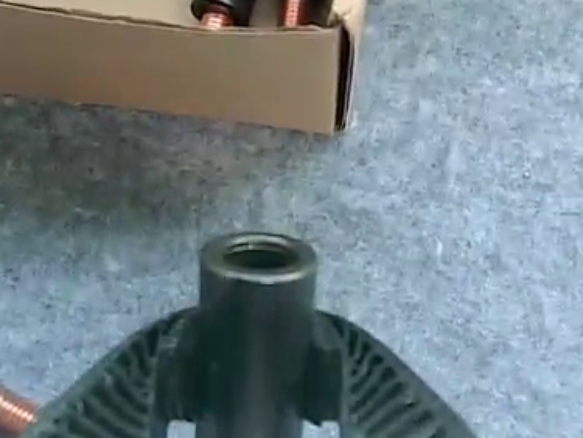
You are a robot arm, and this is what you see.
Camera distance of the dark sleeve at (258, 295)?
=> 10.9 cm
Give the 3D distance separating point (263, 420) and the dark sleeve at (258, 295).
=> 2.2 cm
How far is the cardboard box at (59, 47) from where the picture was taken?
=> 17.7 cm
Tell me the distance from the camera to point (199, 48).
=> 16.4 cm
Between the cardboard box at (59, 47) and point (468, 351), how far is it?
=> 13.2 cm
distance from point (512, 140) to point (355, 106)?
=> 4.8 cm
How much farther into the scene does point (344, 274) lie than point (153, 345)?
=> 8.2 cm
What depth would a depth sensor at the camera report for point (512, 140)?
=> 20.6 cm
